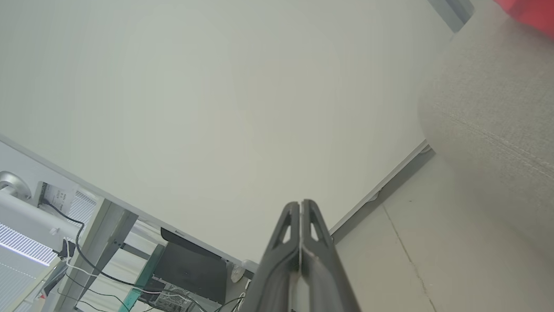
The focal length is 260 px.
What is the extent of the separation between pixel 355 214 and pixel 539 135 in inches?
28.34

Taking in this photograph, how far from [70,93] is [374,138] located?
0.787 metres

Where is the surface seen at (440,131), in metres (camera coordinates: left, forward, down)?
(-0.212, 0.318, -0.032)

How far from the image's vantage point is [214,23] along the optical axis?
1.953 feet

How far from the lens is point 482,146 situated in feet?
0.776

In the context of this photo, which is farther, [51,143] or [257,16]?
[51,143]

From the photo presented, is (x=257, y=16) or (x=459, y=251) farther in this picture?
(x=257, y=16)

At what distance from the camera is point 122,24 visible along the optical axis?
23.47 inches

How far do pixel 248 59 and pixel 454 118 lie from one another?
0.476m

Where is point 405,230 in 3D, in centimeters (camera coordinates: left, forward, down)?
(-33.2, 63.6, 19.2)

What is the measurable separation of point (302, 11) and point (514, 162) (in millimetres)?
528

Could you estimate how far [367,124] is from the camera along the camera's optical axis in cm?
68.7

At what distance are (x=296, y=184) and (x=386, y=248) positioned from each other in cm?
30.5

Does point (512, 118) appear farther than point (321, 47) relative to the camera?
No

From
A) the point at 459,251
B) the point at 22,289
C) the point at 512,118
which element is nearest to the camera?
the point at 512,118

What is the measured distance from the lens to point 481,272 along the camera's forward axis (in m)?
0.427

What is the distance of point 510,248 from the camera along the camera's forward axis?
1.336 feet

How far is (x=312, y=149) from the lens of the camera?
2.365 ft

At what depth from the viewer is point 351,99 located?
25.97 inches

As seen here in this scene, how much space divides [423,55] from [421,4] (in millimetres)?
113

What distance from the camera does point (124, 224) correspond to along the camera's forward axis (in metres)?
1.139

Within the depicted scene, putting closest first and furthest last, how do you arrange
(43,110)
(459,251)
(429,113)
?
(429,113) < (459,251) < (43,110)

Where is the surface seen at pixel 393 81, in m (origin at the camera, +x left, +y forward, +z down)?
(-0.296, 0.638, -0.190)
